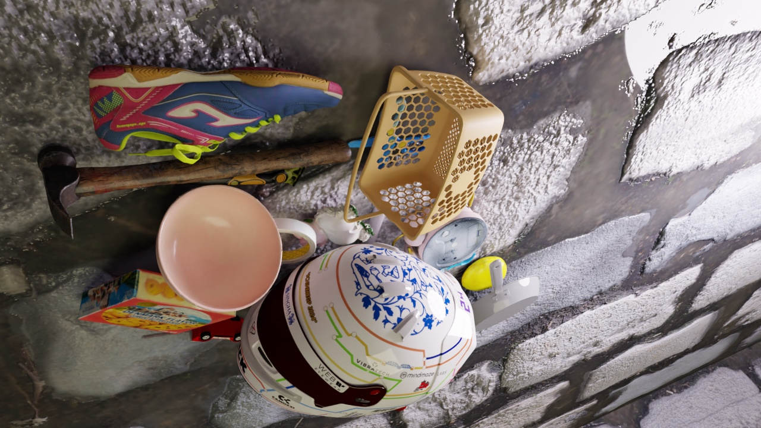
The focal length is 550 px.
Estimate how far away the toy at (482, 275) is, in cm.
105.6
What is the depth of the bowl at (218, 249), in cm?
66.6
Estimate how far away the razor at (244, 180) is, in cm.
65.3
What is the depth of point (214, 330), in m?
0.84
